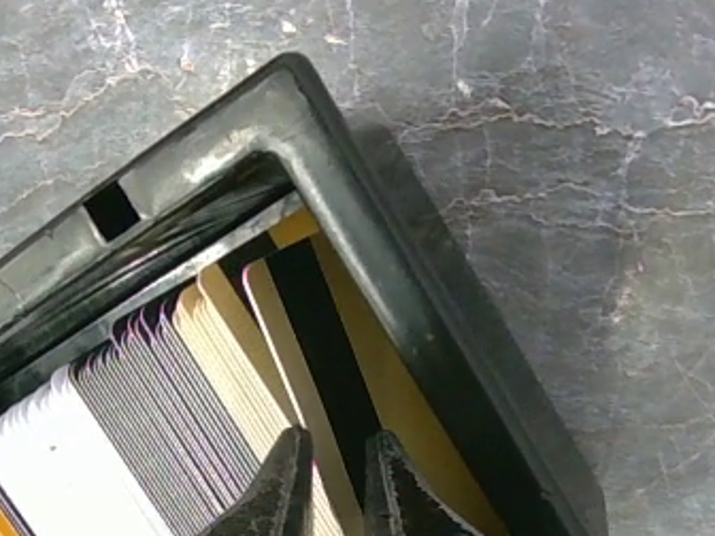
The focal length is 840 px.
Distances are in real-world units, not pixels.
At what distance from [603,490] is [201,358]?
105 millimetres

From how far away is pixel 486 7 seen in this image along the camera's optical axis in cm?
18.0

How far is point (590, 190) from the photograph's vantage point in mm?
183

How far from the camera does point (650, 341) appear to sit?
7.32 inches

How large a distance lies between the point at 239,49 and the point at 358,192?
9.3 cm

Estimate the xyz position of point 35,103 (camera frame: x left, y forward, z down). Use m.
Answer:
(0.079, 0.208, -0.040)

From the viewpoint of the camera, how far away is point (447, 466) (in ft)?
0.443

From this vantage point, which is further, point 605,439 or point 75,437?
point 605,439

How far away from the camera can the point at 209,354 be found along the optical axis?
0.149 meters

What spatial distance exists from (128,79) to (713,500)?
169mm

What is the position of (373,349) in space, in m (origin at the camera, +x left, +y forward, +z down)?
(-0.003, 0.144, 0.014)

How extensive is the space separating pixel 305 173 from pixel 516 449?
0.049 metres

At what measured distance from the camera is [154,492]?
0.159m

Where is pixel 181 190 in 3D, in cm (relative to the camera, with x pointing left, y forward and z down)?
(2.5, 11.9, -1.1)

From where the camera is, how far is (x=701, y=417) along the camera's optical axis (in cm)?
18.7

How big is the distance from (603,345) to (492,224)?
0.122 ft

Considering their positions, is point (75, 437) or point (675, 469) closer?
point (75, 437)

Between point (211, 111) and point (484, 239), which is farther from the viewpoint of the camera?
point (484, 239)

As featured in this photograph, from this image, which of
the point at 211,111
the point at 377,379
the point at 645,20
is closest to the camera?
the point at 211,111

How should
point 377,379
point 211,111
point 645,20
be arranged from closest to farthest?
point 211,111 < point 377,379 < point 645,20

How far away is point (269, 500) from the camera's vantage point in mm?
106

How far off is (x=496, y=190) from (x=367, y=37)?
0.143ft

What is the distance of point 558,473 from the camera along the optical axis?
0.197 meters
